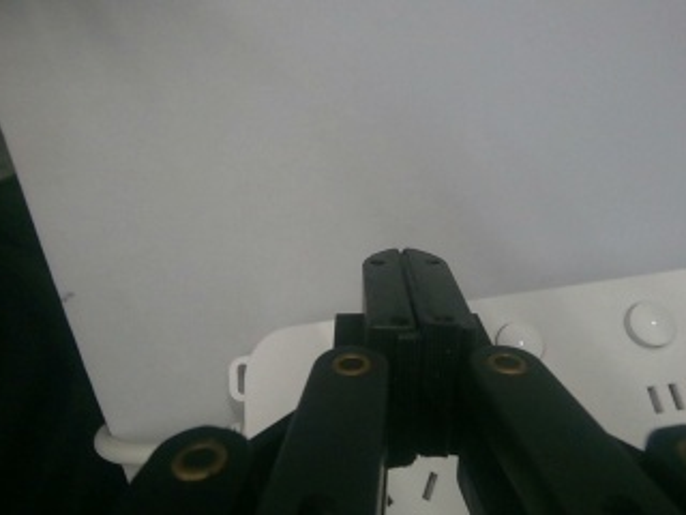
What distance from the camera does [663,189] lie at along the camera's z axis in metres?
0.195

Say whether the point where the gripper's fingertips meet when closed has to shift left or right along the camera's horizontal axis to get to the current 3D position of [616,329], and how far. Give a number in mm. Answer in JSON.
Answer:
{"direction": "right", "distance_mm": 76}

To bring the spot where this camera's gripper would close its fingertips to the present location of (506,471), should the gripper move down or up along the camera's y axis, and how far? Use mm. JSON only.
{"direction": "down", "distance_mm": 19}

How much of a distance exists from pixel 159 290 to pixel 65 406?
0.056m

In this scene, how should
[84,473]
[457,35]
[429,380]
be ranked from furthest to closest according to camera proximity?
[457,35], [84,473], [429,380]

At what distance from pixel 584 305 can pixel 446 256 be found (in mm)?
57

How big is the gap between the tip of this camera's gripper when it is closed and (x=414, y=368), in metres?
0.041

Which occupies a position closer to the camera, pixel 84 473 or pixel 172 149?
pixel 84 473

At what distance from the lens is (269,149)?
8.52 inches

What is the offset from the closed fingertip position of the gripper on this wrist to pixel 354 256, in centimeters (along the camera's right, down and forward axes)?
(-0.6, -0.7, 8.1)

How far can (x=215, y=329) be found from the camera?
186 millimetres

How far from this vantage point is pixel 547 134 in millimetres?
209

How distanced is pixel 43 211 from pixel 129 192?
0.128 feet

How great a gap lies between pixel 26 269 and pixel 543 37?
0.892ft

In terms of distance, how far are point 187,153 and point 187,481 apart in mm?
190

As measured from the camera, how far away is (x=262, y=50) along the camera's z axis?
0.240m

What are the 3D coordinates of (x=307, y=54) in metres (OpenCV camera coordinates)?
(-0.018, -0.103, 0.237)

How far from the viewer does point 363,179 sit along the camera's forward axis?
20.7 centimetres

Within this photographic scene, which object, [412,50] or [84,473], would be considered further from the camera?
[412,50]

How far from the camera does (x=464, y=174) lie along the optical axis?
20.4cm

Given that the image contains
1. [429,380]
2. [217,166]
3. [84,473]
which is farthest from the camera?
[217,166]

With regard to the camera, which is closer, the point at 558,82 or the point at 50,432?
the point at 50,432

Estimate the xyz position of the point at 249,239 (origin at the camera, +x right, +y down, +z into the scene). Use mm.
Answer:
(-40, -8, 199)

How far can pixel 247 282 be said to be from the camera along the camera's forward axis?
19.2 cm

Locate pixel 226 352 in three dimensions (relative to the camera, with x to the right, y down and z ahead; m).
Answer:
(-0.045, 0.037, 0.182)

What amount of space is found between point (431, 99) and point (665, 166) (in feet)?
0.350

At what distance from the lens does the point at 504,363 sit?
0.068 metres
